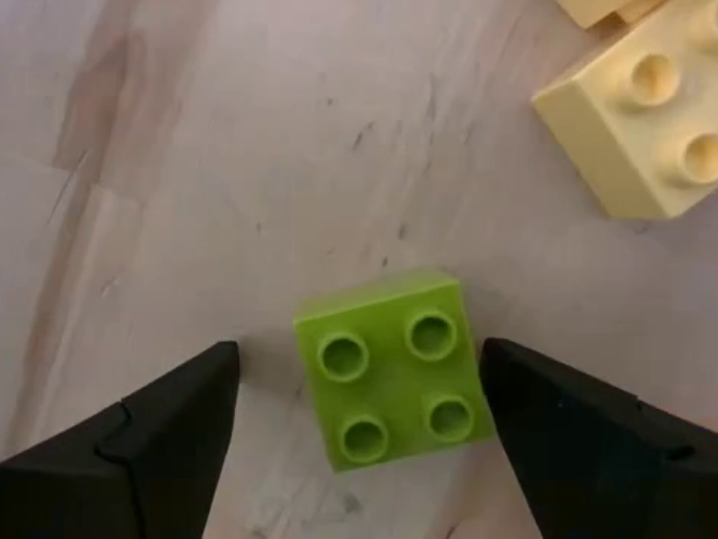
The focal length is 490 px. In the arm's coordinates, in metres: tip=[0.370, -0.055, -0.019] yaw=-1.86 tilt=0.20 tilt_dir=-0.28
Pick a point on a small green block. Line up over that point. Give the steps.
Small green block: pixel (394, 367)
Where the gripper would land: (364, 358)
Gap right in the picture ≈ 0.003 m
Gap up in the picture ≈ 0.006 m
Picture right, in the arm's axes = (cos(yaw), sin(yaw)) = (cos(-1.86), sin(-1.86)) = (-0.285, -0.958)
Picture up, in the arm's axes = (-sin(yaw), cos(yaw)) = (0.958, -0.285)
Move = gap right * picture right + gap up * picture up = 0.003 * (-0.285, -0.958) + 0.006 * (0.958, -0.285) = (0.005, -0.005) m
Goal = tip + move = (0.370, -0.055) + (0.005, -0.005) = (0.375, -0.060) m
Distance to move = sqrt(0.005^2 + (-0.005)^2) = 0.007 m
Lined up to begin with (within 0.02 m)? 0.007 < 0.02, so yes
